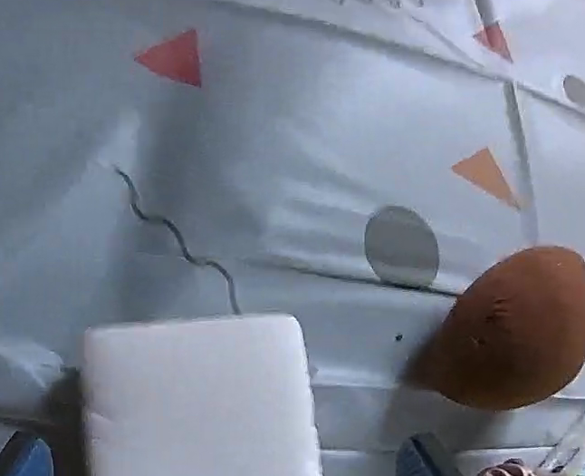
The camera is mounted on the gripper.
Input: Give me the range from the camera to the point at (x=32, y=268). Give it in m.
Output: About 0.147 m
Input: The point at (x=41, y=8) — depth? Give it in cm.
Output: About 17.6 cm
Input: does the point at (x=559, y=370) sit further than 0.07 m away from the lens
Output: Yes
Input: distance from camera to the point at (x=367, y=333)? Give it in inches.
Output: About 6.9 in
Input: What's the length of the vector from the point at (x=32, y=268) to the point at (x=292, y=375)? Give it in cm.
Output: About 8.1 cm
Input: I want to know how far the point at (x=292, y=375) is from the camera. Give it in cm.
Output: About 12.3 cm
